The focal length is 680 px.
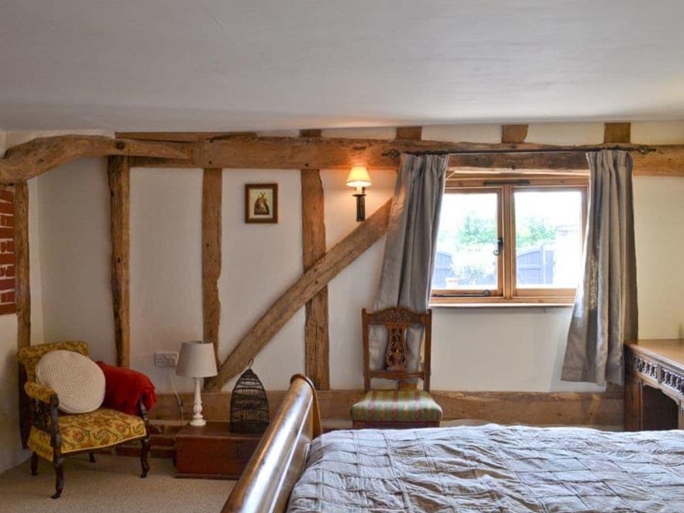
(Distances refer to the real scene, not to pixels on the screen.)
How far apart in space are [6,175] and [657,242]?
4079mm

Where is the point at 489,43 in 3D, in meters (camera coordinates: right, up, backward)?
(0.55, 0.80, -2.56)

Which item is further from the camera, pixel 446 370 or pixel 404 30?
pixel 446 370

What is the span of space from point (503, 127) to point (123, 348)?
9.55ft

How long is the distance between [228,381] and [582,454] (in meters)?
2.84

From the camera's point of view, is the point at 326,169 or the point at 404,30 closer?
the point at 404,30

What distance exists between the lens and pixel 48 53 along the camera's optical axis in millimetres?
2611

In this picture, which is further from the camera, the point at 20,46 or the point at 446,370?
the point at 446,370

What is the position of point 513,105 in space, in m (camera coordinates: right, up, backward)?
(0.95, 0.84, -3.78)

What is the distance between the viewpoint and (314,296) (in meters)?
4.53

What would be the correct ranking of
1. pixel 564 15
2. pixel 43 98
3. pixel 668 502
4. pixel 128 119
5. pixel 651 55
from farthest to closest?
pixel 128 119
pixel 43 98
pixel 651 55
pixel 564 15
pixel 668 502

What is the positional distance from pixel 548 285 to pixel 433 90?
1878 millimetres

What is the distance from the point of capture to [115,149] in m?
4.30

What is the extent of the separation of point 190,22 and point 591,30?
1.40 metres

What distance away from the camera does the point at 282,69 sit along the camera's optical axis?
2.91 meters

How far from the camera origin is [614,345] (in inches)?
168

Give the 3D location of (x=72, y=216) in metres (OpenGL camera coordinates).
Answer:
(-1.84, 0.27, -4.61)

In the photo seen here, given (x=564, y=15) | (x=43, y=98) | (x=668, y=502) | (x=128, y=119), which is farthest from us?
(x=128, y=119)

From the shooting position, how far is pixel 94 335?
4.60 metres

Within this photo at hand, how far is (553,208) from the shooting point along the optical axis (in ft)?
15.2

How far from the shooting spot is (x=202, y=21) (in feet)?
7.37

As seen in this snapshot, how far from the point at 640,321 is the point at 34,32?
388 cm

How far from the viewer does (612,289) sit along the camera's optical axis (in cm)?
425
